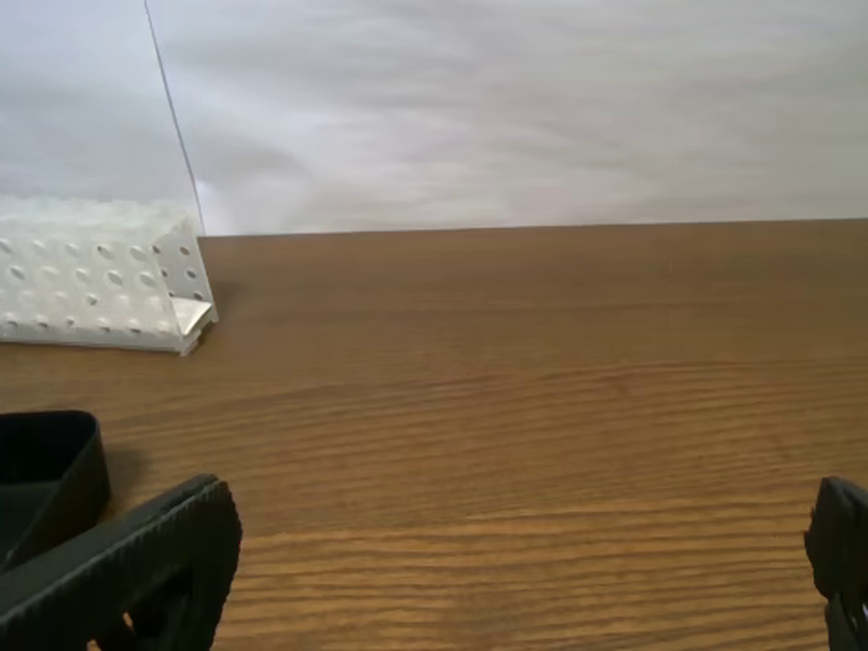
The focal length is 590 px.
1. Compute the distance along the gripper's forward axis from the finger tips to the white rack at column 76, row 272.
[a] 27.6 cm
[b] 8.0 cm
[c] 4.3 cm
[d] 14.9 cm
a
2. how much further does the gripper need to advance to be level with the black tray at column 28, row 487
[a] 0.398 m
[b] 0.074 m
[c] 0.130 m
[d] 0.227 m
c
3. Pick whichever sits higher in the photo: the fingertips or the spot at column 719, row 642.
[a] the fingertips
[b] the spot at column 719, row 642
a
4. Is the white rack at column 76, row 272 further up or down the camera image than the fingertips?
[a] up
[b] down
a
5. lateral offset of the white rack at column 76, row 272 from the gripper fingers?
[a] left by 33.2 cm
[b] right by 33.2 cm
a
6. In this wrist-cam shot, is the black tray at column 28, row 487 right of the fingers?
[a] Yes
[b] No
b
